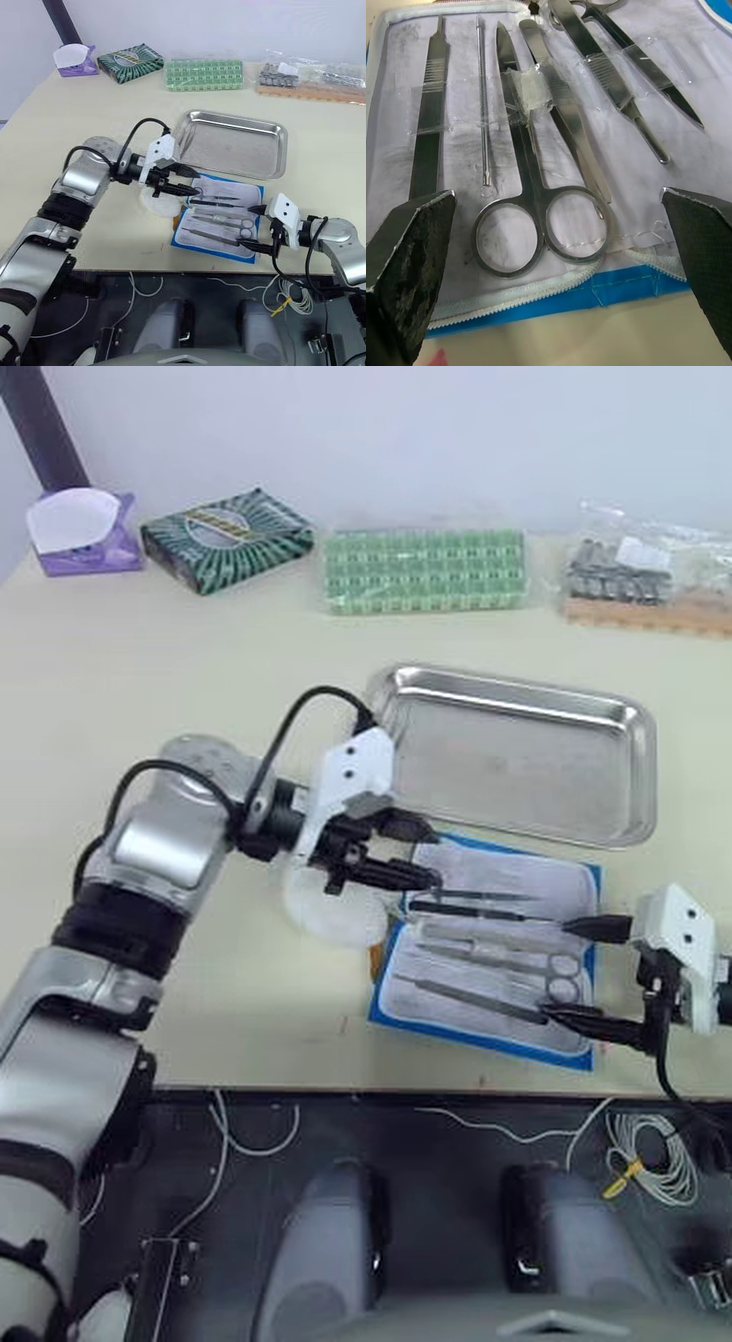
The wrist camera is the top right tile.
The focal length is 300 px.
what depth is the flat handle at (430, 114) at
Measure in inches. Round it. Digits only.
5
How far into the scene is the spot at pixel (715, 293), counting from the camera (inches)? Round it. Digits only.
3
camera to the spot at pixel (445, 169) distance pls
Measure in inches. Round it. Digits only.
4
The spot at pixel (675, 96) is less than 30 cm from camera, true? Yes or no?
Yes.
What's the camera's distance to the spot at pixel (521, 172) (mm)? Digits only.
112
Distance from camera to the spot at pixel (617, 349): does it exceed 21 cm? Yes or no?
No.
